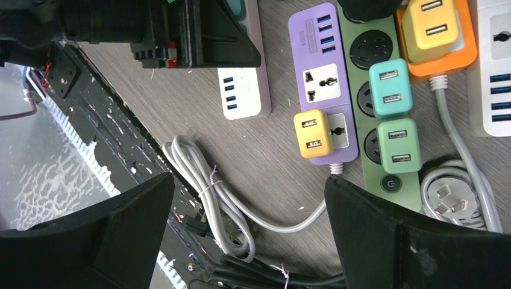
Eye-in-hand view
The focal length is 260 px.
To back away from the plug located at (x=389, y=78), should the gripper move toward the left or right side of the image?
Left.
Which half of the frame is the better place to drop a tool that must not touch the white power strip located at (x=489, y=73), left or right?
Left.
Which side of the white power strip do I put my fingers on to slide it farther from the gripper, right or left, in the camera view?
Left.
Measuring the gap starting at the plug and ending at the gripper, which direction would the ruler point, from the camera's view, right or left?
Left.
